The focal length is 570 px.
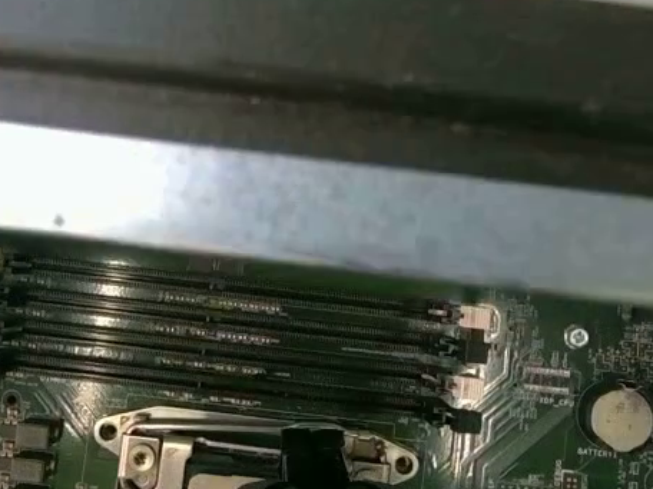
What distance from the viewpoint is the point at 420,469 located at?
0.604 feet

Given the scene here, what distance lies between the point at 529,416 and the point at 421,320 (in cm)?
4.7

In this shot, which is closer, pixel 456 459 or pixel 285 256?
pixel 285 256

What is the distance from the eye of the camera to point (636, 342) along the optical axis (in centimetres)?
19.4

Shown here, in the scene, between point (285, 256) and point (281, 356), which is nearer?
point (285, 256)

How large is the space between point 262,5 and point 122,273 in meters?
0.157

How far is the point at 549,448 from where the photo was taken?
189 millimetres

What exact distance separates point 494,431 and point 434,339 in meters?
0.036

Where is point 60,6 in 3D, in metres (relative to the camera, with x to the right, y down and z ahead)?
(-0.016, -0.014, 0.033)

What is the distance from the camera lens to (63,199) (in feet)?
0.110

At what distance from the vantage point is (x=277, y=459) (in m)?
0.174

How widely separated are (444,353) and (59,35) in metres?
0.162

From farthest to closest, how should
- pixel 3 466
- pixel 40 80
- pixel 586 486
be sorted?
pixel 586 486 > pixel 3 466 > pixel 40 80

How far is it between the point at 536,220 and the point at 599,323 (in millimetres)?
176

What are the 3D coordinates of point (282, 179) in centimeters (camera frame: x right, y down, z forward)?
(-0.3, -0.4, 3.5)

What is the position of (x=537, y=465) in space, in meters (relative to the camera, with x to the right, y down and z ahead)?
(0.067, 0.071, 0.188)

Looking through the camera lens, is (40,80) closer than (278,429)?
Yes

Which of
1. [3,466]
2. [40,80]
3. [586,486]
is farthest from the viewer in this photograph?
[586,486]

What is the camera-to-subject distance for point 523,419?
7.43 inches

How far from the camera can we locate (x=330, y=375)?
0.594 ft

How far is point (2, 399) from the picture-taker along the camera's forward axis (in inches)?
6.72

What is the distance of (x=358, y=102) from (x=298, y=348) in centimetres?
15.1

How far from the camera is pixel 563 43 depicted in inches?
1.40
